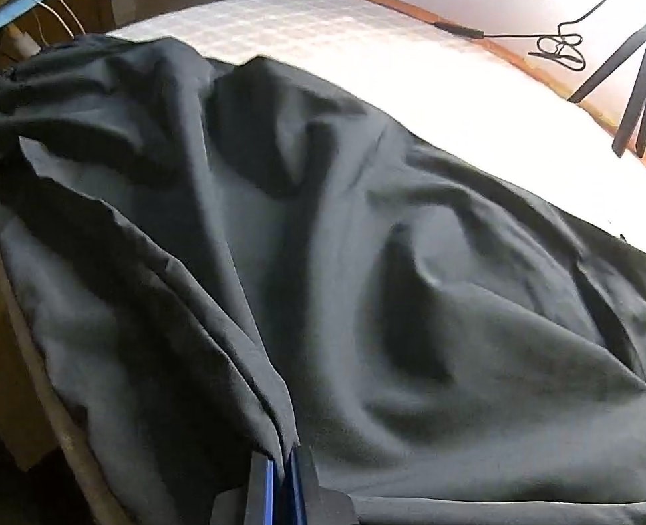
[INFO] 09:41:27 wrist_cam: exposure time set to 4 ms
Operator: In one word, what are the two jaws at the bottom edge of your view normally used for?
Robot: Gripping
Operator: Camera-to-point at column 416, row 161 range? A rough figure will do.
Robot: 24cm.
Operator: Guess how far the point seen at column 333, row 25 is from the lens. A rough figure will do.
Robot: 51cm.
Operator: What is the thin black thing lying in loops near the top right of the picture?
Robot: A black cable
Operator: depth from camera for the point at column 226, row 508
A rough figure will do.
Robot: 8cm.
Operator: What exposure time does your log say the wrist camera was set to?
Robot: 4 ms
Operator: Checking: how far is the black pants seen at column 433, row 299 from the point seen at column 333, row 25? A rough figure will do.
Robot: 49cm.
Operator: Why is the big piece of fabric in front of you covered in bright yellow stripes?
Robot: It isn't striped; the fabric is a plain dark grey.
